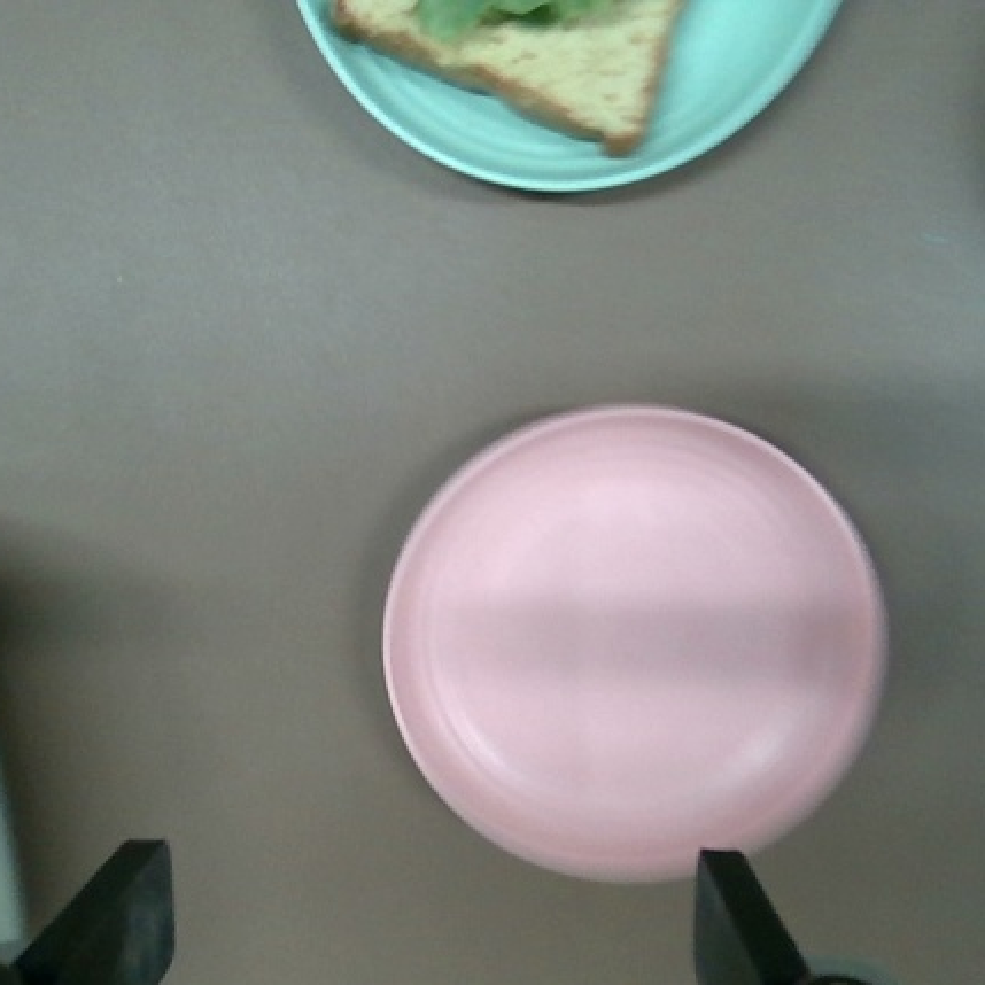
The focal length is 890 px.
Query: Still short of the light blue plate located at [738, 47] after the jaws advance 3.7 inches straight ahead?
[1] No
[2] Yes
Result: 2
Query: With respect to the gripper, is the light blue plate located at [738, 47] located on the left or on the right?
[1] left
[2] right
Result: 2
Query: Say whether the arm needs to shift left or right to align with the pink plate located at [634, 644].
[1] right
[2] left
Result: 1
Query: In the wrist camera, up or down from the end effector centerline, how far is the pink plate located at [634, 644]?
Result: Up 0.3 inches
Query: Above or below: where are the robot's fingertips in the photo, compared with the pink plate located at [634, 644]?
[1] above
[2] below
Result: 2
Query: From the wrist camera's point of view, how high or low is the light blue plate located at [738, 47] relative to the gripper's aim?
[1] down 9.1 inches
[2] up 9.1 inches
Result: 2
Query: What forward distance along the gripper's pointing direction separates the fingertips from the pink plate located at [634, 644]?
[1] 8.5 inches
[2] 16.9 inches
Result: 1
